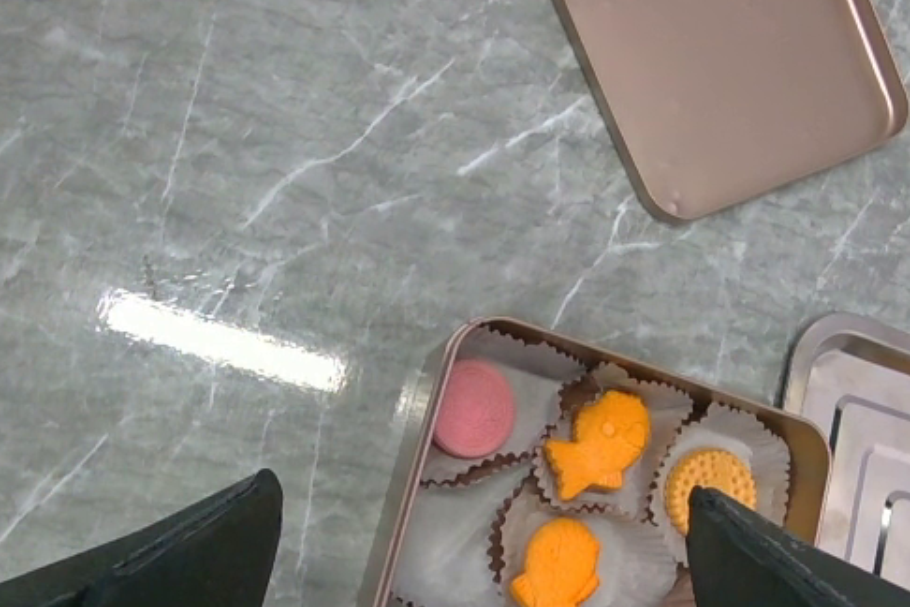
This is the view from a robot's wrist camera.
When the gripper slides sideways to push the round orange cookie at pixel 719,471, which side of the gripper leads, right or left, from the camera's view?
Answer:
Right
If you swept your gaze across the photo from one side edge to the other, which edge, right or left, should you start from to reach the round orange cookie at pixel 719,471 as late as possible?
Answer:
Left
